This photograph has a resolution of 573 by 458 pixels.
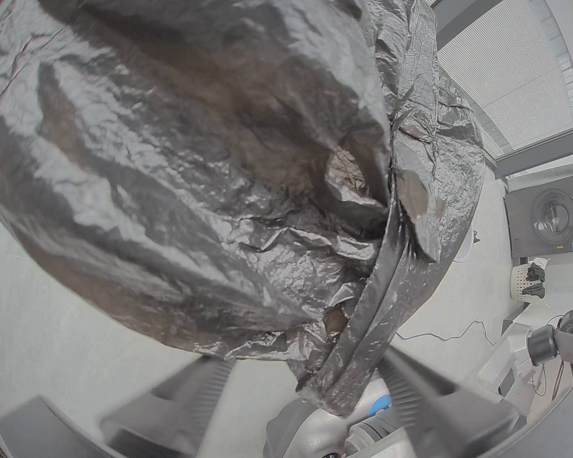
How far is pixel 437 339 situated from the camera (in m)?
0.590

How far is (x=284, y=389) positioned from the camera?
46.3 cm

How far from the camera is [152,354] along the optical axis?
1.273 ft

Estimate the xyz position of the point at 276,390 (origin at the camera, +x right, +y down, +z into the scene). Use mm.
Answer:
(-38, 470, 456)

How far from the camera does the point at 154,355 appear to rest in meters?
0.388

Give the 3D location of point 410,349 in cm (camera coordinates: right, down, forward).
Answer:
(45.9, 44.8, 55.2)

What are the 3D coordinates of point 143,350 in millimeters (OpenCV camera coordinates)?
(-381, 308, 383)

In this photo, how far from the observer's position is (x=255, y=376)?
0.450 m

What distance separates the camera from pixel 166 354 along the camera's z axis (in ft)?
1.308

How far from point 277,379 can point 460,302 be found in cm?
89.5

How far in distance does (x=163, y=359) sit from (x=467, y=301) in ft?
4.172

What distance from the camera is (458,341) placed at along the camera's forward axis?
62.4cm

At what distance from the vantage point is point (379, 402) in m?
0.266

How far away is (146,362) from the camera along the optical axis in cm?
37.9
